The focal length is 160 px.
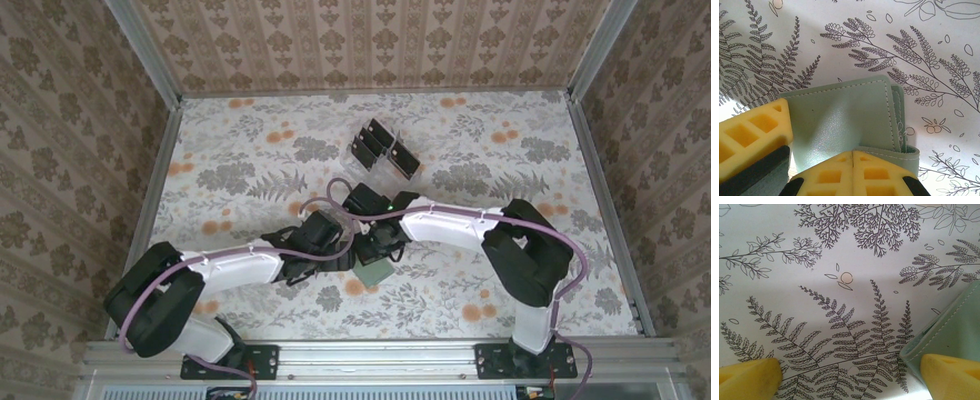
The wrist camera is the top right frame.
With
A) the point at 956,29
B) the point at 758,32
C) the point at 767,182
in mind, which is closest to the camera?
the point at 767,182

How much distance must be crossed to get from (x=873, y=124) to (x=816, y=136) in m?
0.04

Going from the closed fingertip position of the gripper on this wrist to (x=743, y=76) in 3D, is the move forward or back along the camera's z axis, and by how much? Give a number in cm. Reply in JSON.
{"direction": "forward", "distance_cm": 2.7}

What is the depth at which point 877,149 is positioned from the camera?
9.4 cm

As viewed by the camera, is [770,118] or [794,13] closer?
[770,118]

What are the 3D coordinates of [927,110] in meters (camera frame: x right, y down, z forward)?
(0.048, 0.008, 0.099)

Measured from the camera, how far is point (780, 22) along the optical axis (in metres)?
0.10

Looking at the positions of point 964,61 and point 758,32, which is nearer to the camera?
point 964,61

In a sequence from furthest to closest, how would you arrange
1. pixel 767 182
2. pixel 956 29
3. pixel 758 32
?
pixel 758 32, pixel 956 29, pixel 767 182

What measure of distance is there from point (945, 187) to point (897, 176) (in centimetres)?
7.1

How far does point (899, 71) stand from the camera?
0.320ft

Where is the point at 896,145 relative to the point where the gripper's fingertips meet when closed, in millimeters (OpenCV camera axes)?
(26, -7, 0)

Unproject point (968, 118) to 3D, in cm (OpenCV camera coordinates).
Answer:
(7.2, 1.3, 9.6)

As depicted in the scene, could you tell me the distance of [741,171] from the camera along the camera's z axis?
0.05 meters

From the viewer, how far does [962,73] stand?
0.298 ft

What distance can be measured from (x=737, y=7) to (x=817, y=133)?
10.2 centimetres

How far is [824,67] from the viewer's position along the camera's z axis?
10.6 centimetres

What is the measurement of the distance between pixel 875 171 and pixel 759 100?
10.1cm

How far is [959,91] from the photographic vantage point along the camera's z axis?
93mm

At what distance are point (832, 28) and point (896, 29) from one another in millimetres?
39

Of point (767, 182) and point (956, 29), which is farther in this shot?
point (956, 29)

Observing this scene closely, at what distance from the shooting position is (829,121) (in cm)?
9.9

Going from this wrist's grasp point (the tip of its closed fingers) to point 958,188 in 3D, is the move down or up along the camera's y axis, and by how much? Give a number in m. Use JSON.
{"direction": "down", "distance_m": 0.026}

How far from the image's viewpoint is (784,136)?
0.07 m

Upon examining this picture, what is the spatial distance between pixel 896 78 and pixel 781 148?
0.07 metres

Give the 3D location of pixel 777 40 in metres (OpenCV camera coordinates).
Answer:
(-0.050, -0.039, 0.108)

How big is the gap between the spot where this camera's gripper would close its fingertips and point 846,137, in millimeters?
13
